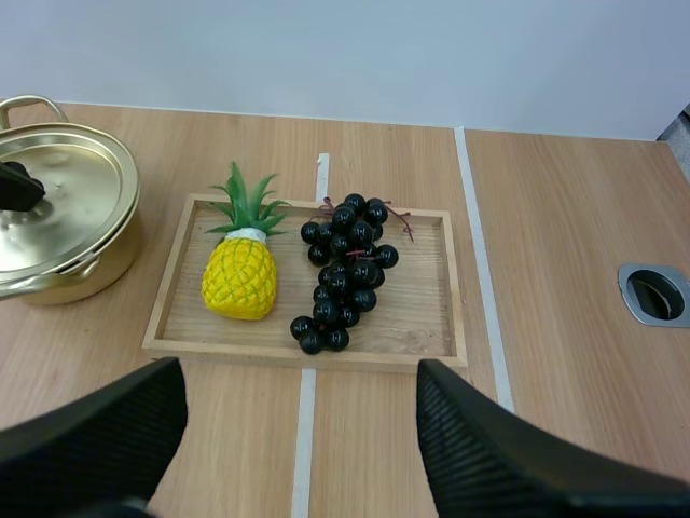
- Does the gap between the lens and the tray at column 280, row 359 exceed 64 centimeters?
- no
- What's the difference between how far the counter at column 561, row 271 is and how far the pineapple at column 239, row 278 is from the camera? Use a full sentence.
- Relative to the camera, the counter at column 561, row 271 is deeper than the pineapple at column 239, row 278 by 10 centimeters.
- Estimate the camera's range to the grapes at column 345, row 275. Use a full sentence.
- The image puts the grapes at column 345, row 275 at a depth of 34 centimeters.
